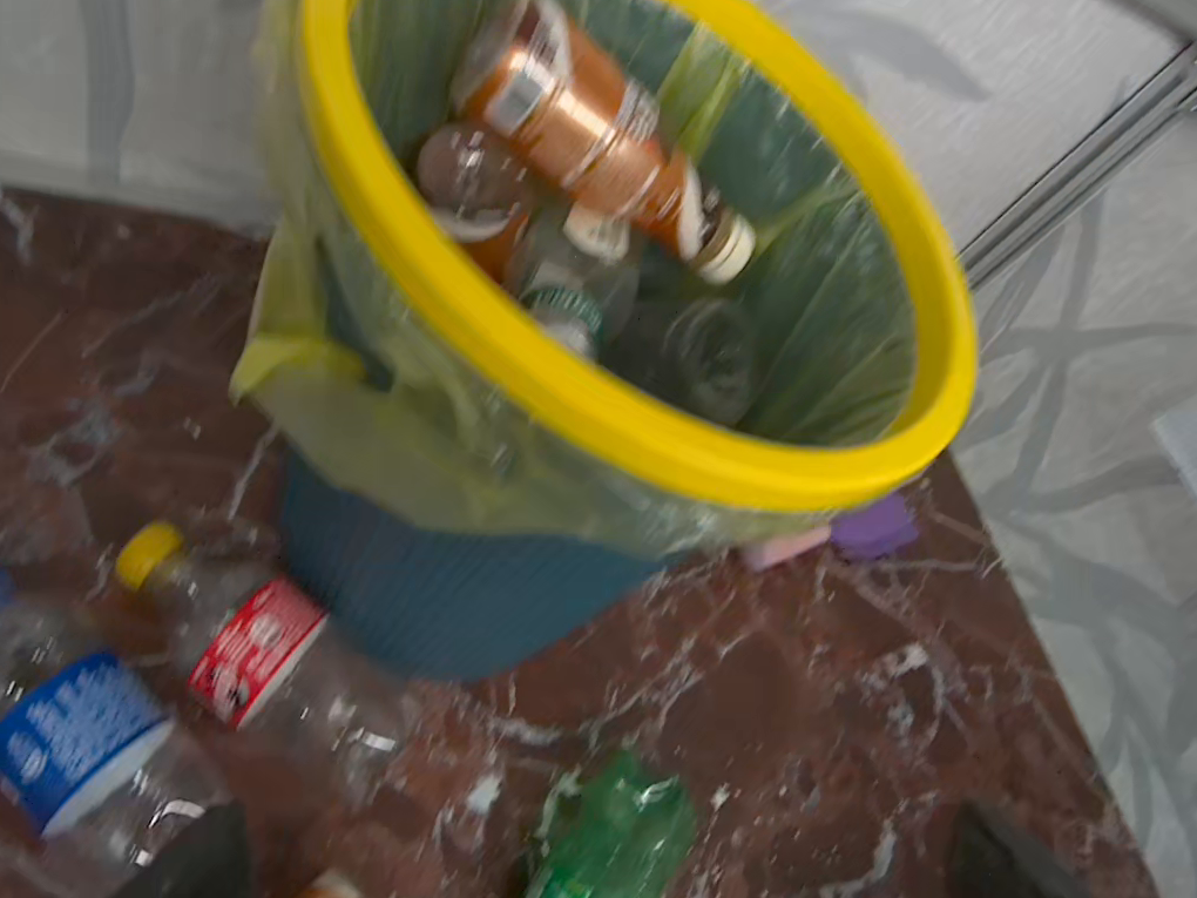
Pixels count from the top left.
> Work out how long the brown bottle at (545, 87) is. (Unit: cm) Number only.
16.5
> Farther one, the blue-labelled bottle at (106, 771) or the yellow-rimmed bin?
blue-labelled bottle
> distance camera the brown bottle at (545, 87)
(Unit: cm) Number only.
33.8
